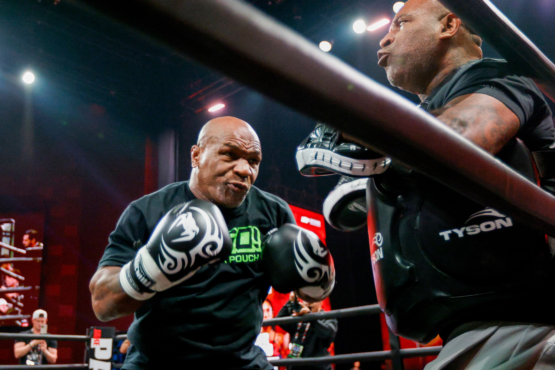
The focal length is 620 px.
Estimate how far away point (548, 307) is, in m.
1.193
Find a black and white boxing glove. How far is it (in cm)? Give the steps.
Position in the image: (177, 249)
Endpoints: (125, 291), (221, 215)
Apparent span = √((221 − 125)² + (291 − 215)²) = 122 px
Physical span ≈ 30.0 cm
Depth = focal length × physical span ÷ apparent span = 620 × 30.0 ÷ 122 = 152.5 cm
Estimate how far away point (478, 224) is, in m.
1.216
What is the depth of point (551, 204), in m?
1.038
